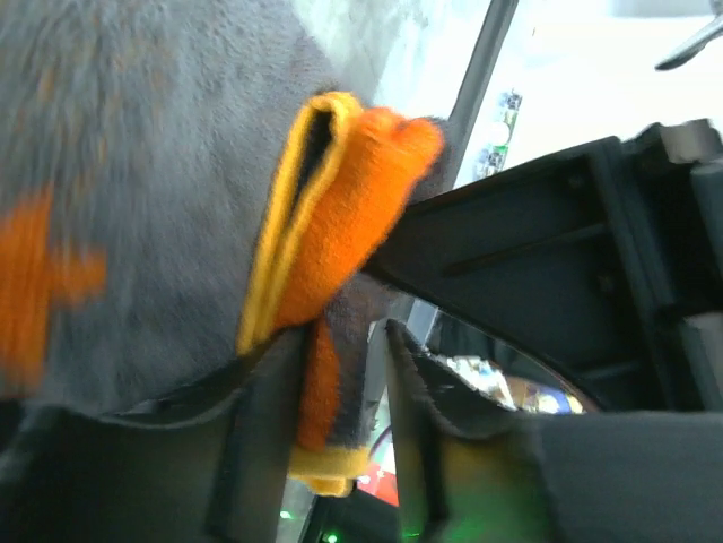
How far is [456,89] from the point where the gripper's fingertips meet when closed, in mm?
251

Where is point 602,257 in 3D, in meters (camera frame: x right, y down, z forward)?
(0.070, -0.005, 0.126)

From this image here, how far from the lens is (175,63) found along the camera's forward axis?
7.7 centimetres

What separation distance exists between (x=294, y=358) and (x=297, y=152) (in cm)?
6.0

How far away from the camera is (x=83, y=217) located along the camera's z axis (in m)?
0.070

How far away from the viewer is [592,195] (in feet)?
0.406

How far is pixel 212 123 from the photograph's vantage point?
0.091 metres

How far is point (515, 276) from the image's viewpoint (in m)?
0.134

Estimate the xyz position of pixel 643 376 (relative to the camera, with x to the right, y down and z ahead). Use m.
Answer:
(0.078, 0.028, 0.120)

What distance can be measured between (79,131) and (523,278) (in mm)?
117

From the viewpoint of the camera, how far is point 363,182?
12.5 centimetres

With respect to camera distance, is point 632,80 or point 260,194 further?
point 632,80

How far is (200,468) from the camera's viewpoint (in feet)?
0.205

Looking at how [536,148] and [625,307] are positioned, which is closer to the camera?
[625,307]

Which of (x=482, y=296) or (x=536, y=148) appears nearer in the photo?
(x=482, y=296)

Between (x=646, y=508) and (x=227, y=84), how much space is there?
0.312 feet

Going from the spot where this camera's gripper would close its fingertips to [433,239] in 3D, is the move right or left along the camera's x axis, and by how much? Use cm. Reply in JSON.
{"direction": "right", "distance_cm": 2.9}

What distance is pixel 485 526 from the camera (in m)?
0.049

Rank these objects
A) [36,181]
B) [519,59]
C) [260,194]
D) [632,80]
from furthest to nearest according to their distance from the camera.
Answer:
1. [632,80]
2. [519,59]
3. [260,194]
4. [36,181]

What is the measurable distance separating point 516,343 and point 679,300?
43 millimetres

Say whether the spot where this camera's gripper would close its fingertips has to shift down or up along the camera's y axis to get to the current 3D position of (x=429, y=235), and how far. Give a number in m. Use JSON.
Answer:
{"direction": "up", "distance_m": 0.030}

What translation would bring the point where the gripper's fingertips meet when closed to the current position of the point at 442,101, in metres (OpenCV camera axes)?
(0.061, -0.134, 0.147)

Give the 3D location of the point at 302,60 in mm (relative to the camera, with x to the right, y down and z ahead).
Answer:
(-15, -56, 115)

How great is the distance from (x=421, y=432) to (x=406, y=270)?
0.077 metres

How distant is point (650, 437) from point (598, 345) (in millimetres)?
107

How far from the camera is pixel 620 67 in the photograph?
1027 millimetres

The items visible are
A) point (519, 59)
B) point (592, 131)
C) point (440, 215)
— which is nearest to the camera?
point (440, 215)
